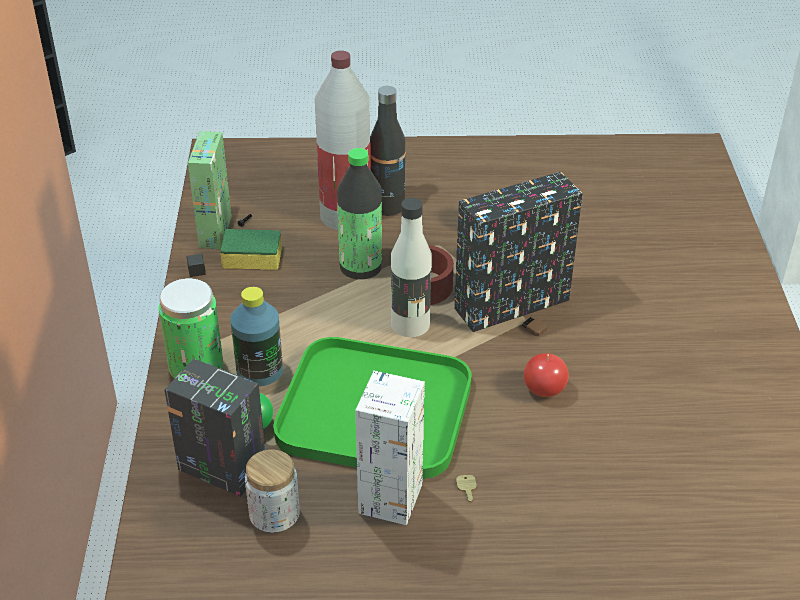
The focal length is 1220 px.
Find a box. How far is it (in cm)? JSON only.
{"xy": [516, 250], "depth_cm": 180.3}
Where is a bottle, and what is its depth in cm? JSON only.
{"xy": [359, 219], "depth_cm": 188.8}
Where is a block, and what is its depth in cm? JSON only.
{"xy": [196, 265], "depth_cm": 195.8}
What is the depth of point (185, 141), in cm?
355.2
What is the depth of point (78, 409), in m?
2.389
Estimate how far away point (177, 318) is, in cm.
170.2
